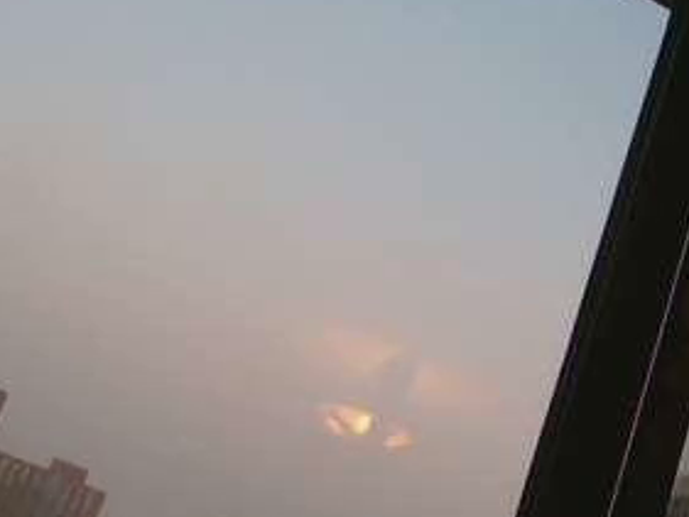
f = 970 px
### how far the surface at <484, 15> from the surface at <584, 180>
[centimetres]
Approximately 19.6 centimetres.

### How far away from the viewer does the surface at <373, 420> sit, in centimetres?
Approximately 88.4 centimetres.

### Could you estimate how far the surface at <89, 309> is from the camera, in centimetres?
Approximately 84.4 centimetres.

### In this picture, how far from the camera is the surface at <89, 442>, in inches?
Approximately 32.1 inches.

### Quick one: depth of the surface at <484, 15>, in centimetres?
Approximately 101.9 centimetres.

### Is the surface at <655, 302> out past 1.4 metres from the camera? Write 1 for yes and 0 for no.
0

